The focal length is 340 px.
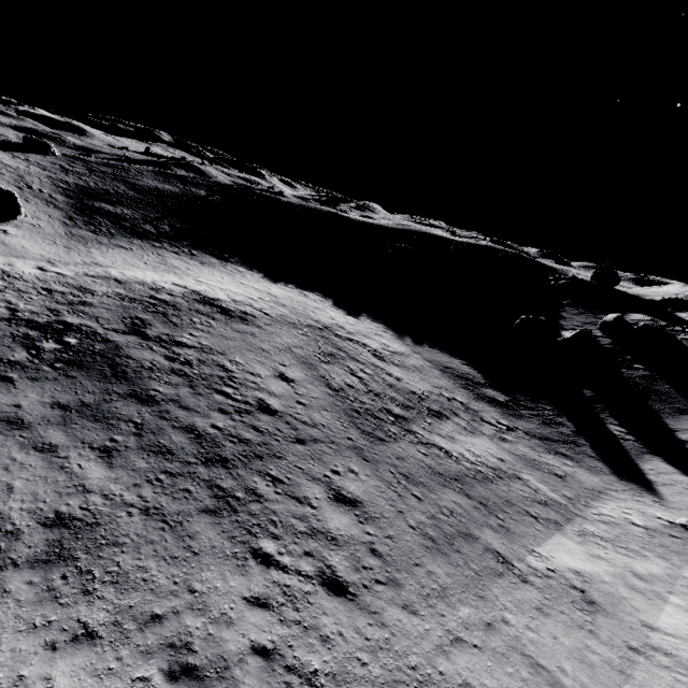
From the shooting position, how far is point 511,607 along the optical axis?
10977 mm

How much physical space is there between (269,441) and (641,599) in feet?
48.6

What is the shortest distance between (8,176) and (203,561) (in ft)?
148

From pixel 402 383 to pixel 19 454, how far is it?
18535 millimetres

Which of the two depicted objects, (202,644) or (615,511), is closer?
(202,644)

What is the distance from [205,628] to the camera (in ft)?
26.9

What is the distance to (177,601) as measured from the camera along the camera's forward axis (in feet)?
28.0

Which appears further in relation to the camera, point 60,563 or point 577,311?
point 577,311

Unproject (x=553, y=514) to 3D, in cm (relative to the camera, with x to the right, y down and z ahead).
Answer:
(958, 781, 1577)

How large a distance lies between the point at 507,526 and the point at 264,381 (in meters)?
12.9

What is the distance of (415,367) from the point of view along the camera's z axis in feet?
85.5

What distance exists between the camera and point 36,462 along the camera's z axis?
1069cm

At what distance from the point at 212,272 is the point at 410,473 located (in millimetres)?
26787

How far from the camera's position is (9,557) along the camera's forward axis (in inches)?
329

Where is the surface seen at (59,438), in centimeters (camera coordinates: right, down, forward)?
(-967, 320, 1170)

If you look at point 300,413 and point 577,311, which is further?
point 577,311

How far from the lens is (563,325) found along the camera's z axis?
3644 cm

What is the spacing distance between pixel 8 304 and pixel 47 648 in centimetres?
1749

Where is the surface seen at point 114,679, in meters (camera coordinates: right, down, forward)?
(-4.67, 6.83, 7.00)

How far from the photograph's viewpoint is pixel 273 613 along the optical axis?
8.91 metres

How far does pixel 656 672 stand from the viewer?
10047 mm

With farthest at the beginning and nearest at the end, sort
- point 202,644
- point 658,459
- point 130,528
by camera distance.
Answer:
point 658,459 → point 130,528 → point 202,644

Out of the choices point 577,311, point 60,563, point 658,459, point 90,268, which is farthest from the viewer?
point 577,311
